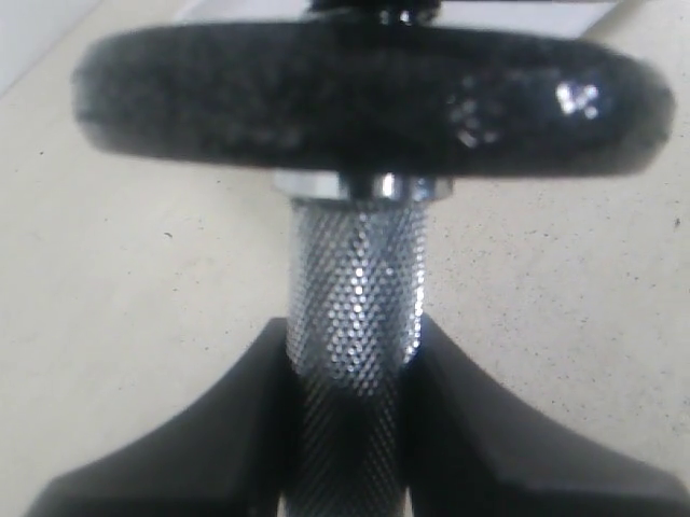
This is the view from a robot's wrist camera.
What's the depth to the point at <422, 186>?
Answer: Approximately 92 millimetres.
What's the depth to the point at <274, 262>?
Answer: Approximately 261 millimetres.
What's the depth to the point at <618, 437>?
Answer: Approximately 200 millimetres.
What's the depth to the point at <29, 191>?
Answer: Approximately 323 millimetres.
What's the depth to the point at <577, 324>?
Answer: Approximately 217 millimetres.
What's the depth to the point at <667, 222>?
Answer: Approximately 229 millimetres.
